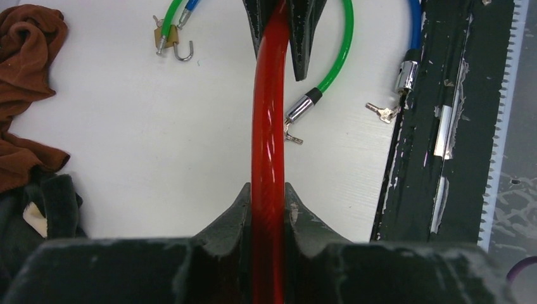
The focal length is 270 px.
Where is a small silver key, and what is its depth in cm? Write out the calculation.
Location: (386, 113)
Edge pixels: (368, 108), (393, 117)
Size in the image = √((393 - 368)² + (117 - 108)²) = 27 px
Real size ≈ 3.5 cm
Depth = focal length · real size / size in the image = 270 · 3.5 / 27 = 35.0 cm
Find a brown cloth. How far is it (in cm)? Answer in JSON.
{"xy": [32, 25], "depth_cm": 44.6}
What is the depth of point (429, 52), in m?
0.38
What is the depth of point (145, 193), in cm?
41.1
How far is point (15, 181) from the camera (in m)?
0.41
